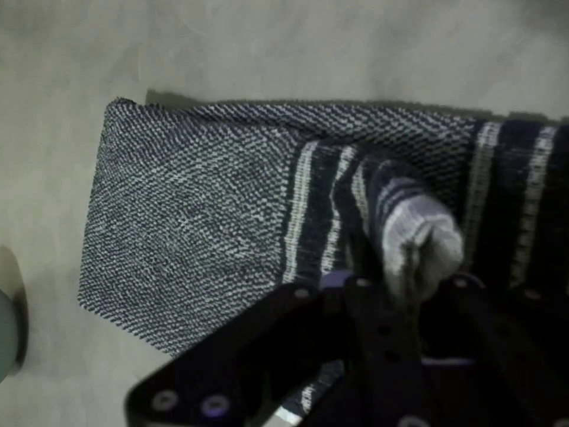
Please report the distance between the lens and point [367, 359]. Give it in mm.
88
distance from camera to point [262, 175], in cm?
22.8
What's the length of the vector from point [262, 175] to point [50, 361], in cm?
38.1
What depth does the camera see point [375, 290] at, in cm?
12.3
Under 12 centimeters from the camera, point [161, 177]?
Nope
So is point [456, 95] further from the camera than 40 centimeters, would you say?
Nope
